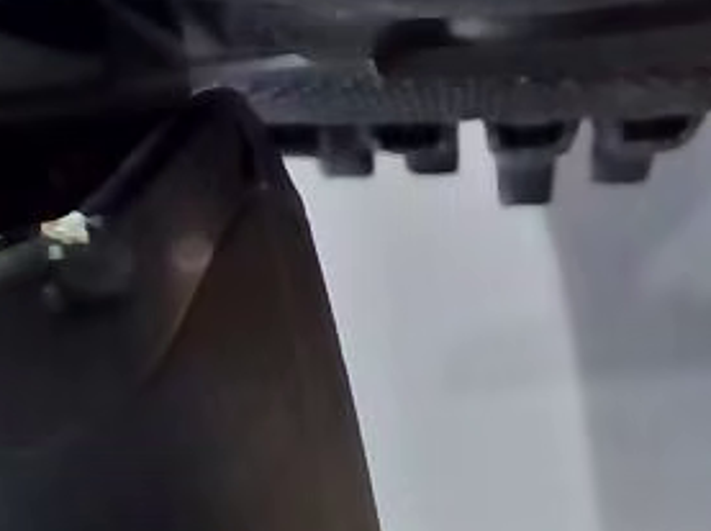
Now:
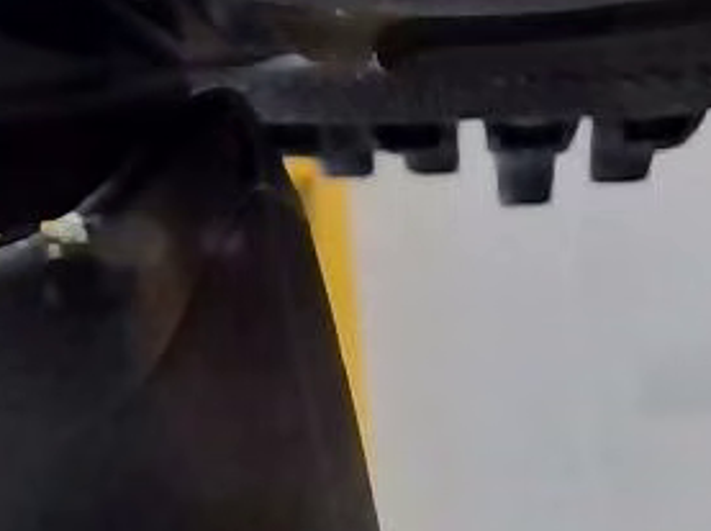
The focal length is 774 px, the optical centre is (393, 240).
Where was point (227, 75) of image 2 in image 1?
on the gripper
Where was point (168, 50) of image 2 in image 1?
on the gripper
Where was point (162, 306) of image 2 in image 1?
on the gripper
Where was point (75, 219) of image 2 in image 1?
on the gripper
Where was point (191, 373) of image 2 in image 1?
on the gripper
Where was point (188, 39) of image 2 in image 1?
on the gripper
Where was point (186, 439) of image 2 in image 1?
on the gripper
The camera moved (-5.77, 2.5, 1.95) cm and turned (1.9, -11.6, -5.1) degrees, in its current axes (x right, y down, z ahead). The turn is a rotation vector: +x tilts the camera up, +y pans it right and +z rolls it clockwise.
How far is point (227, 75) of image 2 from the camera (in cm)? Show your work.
Match in image 1: it moves with the camera, so can't triangulate
Depth by eye ≈ 7.4 cm
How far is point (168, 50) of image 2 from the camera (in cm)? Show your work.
Match in image 1: it moves with the camera, so can't triangulate
Depth by eye ≈ 6.7 cm
